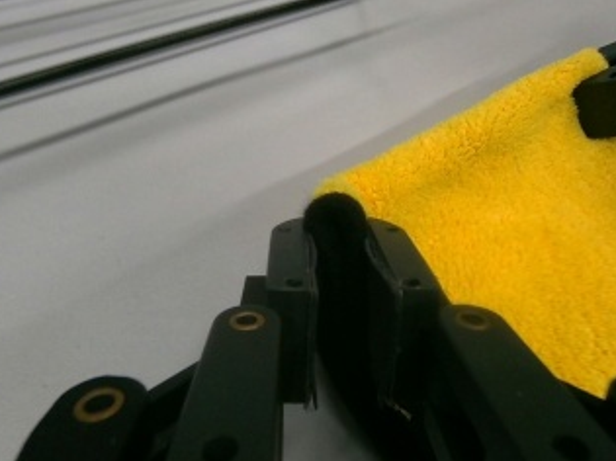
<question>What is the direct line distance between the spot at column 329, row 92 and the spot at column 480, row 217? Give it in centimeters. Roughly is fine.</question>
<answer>Approx. 8 cm</answer>
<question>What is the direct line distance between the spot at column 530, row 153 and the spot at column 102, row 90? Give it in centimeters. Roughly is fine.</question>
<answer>Approx. 15 cm</answer>
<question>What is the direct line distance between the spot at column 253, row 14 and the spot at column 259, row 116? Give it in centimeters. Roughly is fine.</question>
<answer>Approx. 6 cm</answer>
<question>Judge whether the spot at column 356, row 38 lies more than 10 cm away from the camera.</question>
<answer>Yes</answer>
